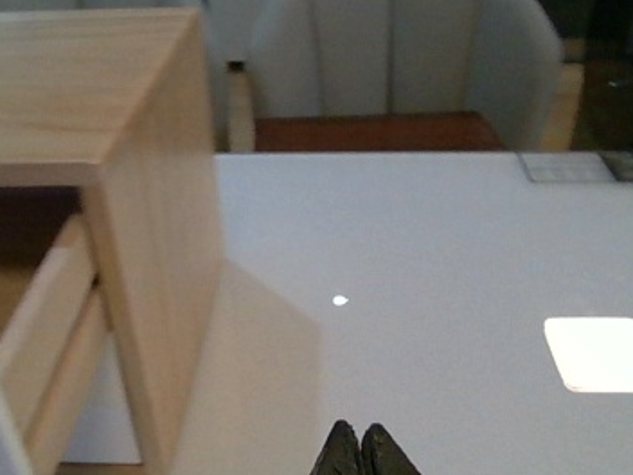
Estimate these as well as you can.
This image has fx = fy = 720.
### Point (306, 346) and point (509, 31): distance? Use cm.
75.8 cm.

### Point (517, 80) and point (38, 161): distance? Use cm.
94.1 cm.

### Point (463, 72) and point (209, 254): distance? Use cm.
74.6 cm.

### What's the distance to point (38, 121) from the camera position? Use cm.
34.9 cm.

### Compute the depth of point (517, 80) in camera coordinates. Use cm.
112.2 cm.

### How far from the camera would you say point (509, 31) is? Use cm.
111.9 cm.

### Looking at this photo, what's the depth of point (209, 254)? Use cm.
57.6 cm.

